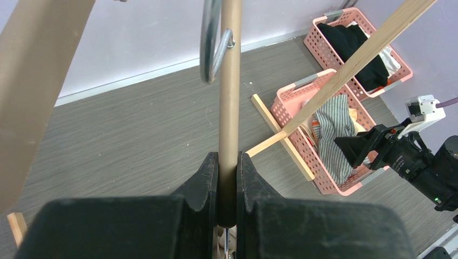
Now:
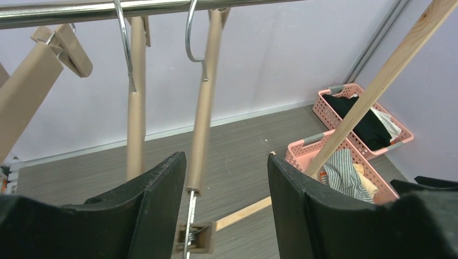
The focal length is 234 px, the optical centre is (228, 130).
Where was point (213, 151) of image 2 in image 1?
[190, 100]
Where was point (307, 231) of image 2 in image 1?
on the gripper
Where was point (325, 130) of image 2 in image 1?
[318, 68]
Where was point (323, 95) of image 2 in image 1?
[318, 24]
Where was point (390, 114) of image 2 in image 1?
[391, 47]
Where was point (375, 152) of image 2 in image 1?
[371, 94]
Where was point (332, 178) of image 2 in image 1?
[325, 128]
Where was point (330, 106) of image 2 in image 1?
[325, 39]
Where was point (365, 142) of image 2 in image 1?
[362, 83]
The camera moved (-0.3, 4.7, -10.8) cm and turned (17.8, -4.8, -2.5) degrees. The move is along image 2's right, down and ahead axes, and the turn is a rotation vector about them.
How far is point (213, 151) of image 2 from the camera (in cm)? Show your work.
Match in image 1: (190, 100)
Lens distortion: small
With the camera's turn undone = (190, 100) rotated by (-17.8, 4.8, 2.5) degrees = (210, 172)
Parallax in y = 172 − 151 = 21 px
Pixels from centre = 172 − 130 = 42 px
Depth = (focal length × move down − pixels from centre × move ahead) ÷ parallax = (234 × 4.7 − 42 × (-10.8)) ÷ 21 = (1099.8 − (-453.6)) ÷ 21 = 1553.4 ÷ 21 = 74.0 cm
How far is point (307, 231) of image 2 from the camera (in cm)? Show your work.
Match in image 1: it moves with the camera, so can't triangulate
Depth by eye ≈ 6.9 cm
